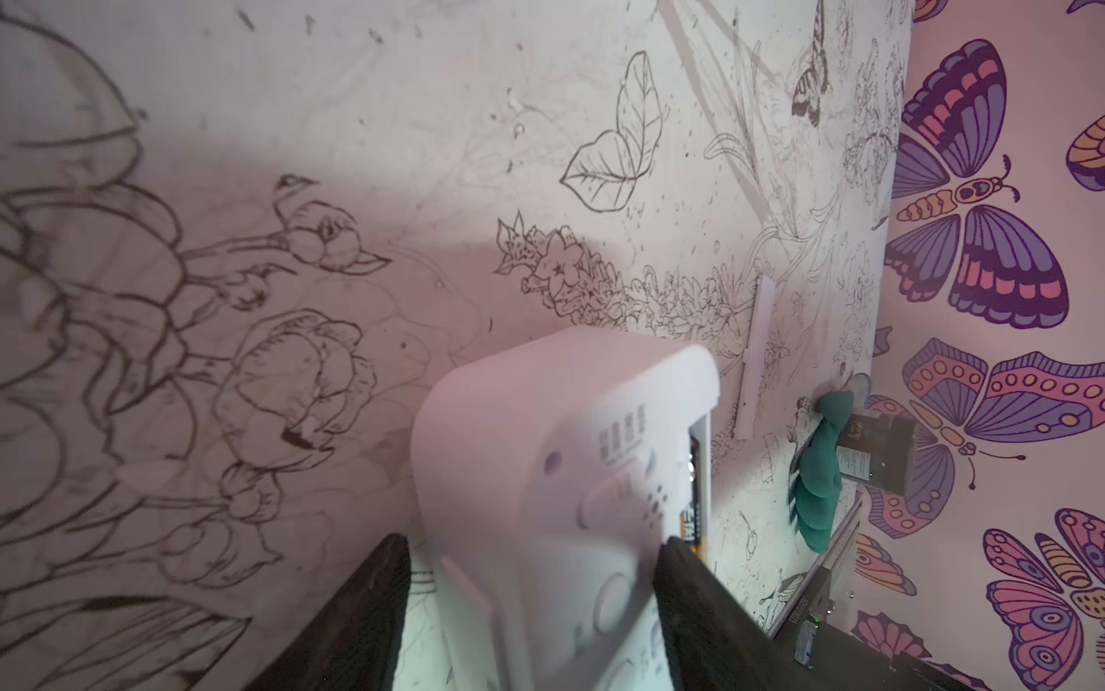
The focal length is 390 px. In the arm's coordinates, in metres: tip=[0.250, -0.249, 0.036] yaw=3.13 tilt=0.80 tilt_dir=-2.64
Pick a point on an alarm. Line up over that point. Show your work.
Alarm: at (538, 448)
Going straight down, the gripper lands at: (533, 559)
Offset right in the image ≈ -0.016 m
Offset up in the image ≈ 0.037 m
Image right, in the arm's axes = (cos(yaw), sin(yaw)) = (cos(3.13), sin(3.13)) = (-1.000, 0.012)
Image up, in the arm's axes = (-sin(yaw), cos(yaw)) = (-0.012, -1.000)
Move = offset right * image right + offset up * image up = -0.016 * (-1.000, 0.012) + 0.037 * (-0.012, -1.000) = (0.016, -0.037) m
Goal = tip + move = (0.250, -0.249) + (0.016, -0.037) = (0.266, -0.286) m
Length of the move = sqrt(0.016^2 + (-0.037)^2) = 0.040 m
Lined up to begin with (within 0.02 m)? 0.040 >= 0.02, so no
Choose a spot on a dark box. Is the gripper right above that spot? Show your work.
Dark box: at (879, 448)
Going straight down, the gripper lands at: (533, 559)
Offset right in the image ≈ 0.409 m
Offset up in the image ≈ -0.072 m, ignoring height (the point only appears above the landing spot because of the viewpoint)
Image right, in the arm's axes = (cos(yaw), sin(yaw)) = (cos(3.13), sin(3.13)) = (-1.000, 0.012)
Image up, in the arm's axes = (-sin(yaw), cos(yaw)) = (-0.012, -1.000)
Move = offset right * image right + offset up * image up = 0.409 * (-1.000, 0.012) + (-0.072) * (-0.012, -1.000) = (-0.408, 0.077) m
Goal = tip + move = (0.250, -0.249) + (-0.408, 0.077) = (-0.158, -0.172) m
Length of the move = sqrt((-0.408)^2 + 0.077^2) = 0.415 m
Lined up (within 0.02 m)? 0.415 >= 0.02, so no
